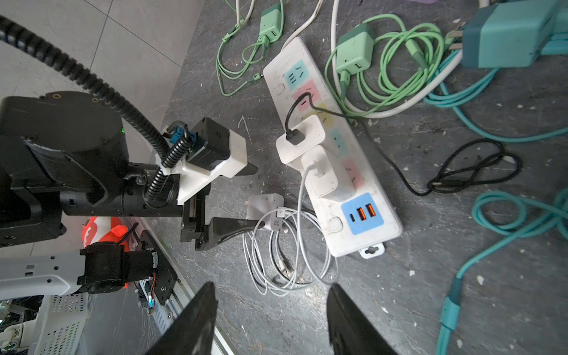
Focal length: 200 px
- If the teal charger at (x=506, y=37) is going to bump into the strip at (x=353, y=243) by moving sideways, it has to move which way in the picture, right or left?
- left
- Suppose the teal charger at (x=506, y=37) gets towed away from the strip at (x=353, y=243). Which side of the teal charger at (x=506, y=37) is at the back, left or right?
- left
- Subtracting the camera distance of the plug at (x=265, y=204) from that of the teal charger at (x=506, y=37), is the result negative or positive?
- negative
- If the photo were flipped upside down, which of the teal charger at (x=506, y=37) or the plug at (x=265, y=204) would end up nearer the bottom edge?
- the teal charger
